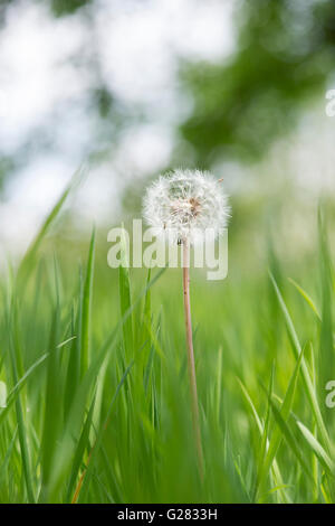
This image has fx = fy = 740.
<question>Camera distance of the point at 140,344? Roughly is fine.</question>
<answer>433 millimetres</answer>
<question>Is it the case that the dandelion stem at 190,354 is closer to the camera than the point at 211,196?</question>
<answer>yes</answer>
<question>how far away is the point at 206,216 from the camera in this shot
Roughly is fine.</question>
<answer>475 millimetres</answer>
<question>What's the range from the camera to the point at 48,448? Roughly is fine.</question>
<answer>363 millimetres</answer>
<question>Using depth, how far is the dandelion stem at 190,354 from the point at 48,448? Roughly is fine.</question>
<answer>86 millimetres</answer>
